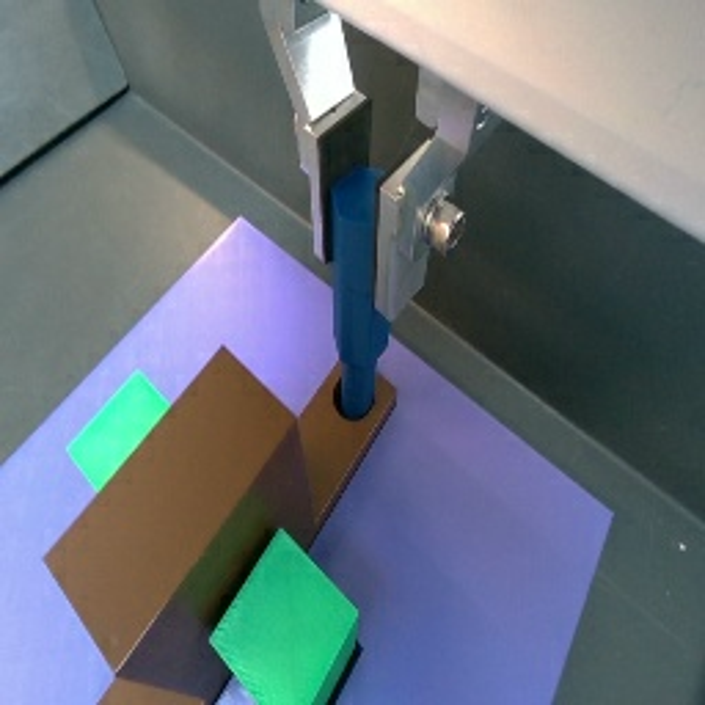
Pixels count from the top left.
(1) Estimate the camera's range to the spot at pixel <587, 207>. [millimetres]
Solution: 213
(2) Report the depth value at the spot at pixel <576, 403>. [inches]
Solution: 10.1
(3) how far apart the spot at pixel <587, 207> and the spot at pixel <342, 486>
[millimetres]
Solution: 159
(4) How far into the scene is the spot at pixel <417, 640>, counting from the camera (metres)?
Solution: 0.166
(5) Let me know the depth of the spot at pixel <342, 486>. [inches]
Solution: 7.3
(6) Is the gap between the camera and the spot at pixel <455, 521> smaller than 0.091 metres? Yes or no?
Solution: No.
